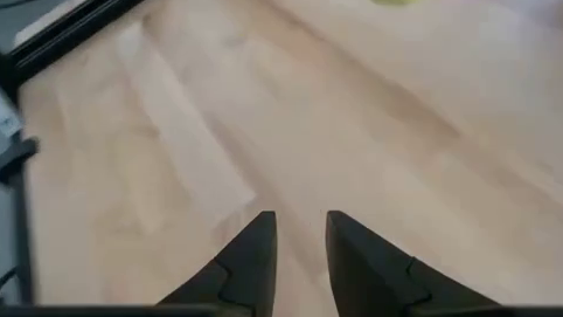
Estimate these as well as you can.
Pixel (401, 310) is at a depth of 6.2 cm.
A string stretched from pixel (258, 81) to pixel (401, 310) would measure 31.5 cm.
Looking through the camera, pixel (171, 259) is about 27.7 cm away.
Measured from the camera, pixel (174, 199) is 31.0 cm away.
